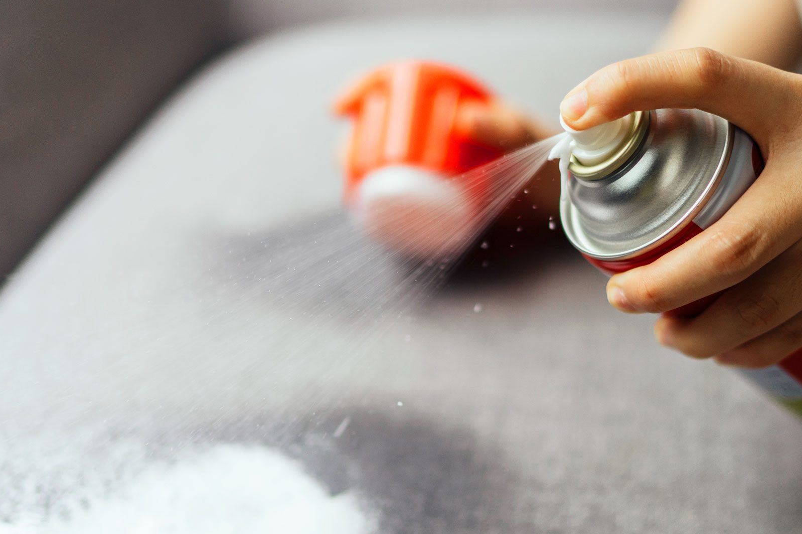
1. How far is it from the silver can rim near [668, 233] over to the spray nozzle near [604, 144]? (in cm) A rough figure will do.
4 centimetres
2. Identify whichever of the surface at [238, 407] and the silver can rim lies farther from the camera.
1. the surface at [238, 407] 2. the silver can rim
1
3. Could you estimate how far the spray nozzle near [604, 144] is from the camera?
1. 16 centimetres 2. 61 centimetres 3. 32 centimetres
3
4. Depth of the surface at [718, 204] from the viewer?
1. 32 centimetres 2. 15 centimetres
1
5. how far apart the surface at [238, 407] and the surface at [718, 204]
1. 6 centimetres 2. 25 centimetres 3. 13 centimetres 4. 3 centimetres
2
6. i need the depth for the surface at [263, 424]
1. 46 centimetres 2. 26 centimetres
1
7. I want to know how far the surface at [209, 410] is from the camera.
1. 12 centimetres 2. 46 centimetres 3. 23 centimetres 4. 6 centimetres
2
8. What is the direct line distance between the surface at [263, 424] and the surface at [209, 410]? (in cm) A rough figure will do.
3 centimetres
